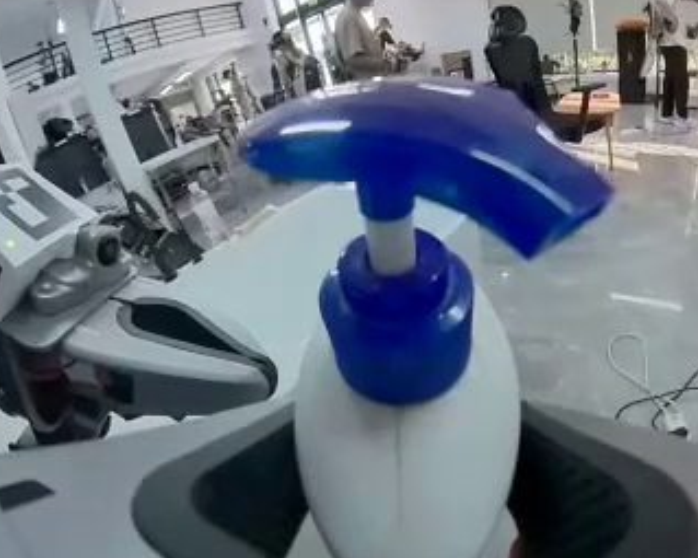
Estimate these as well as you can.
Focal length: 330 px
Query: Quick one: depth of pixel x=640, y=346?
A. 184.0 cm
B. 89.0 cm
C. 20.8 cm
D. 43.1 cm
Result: B
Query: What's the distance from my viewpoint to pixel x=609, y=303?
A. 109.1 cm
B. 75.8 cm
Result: A
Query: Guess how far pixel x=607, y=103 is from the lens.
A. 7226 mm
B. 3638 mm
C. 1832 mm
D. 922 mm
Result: C
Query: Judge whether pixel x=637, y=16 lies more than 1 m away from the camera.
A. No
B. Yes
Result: B
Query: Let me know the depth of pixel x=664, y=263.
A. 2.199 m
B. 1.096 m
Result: B
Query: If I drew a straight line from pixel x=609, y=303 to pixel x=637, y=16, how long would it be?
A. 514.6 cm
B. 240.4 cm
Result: A
